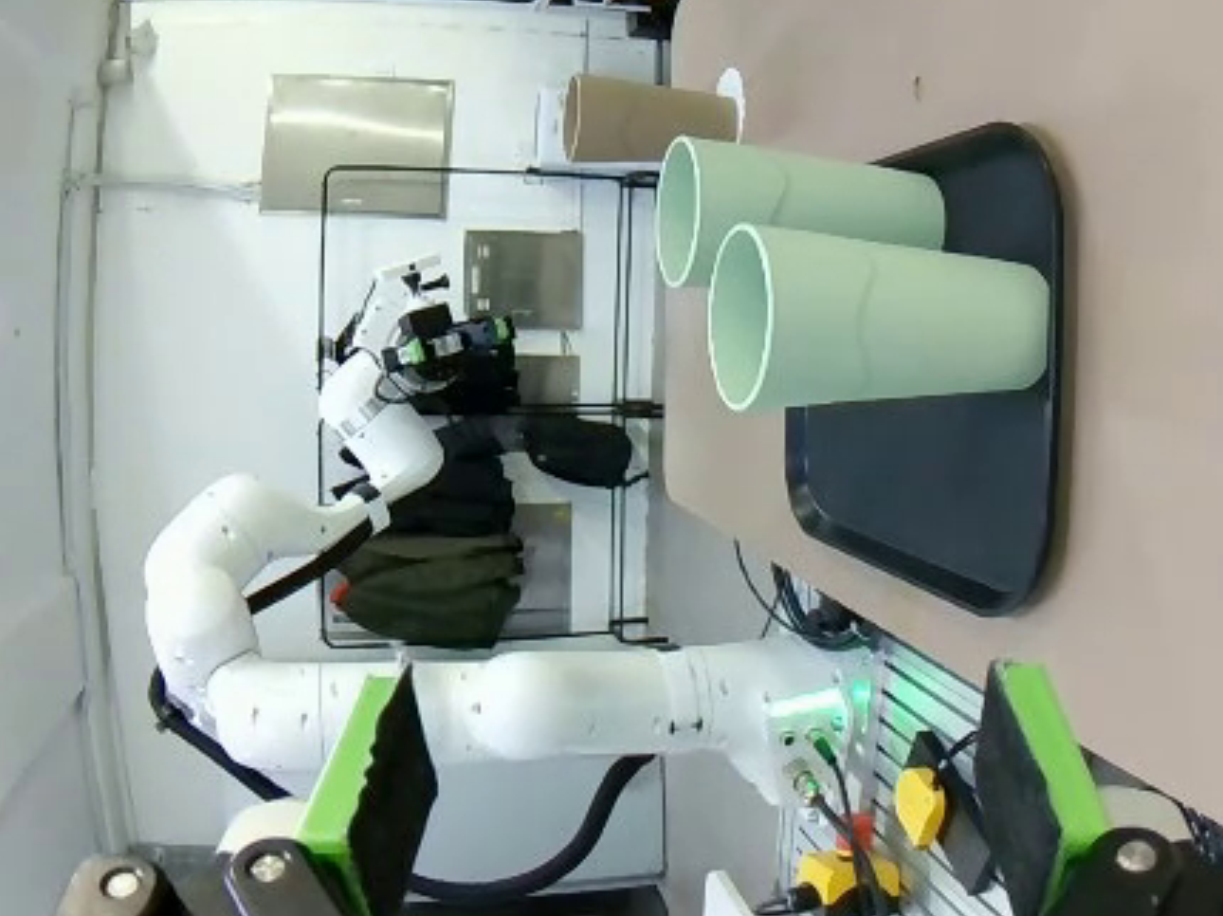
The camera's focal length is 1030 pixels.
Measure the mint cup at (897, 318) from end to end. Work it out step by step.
Physical span ~ 17.0 cm
Opposite edges: (709, 318), (1048, 318)
Apparent span = 1048 - 709 = 339 px
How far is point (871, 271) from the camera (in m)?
0.458
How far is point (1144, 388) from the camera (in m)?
0.430
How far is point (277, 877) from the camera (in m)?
0.092
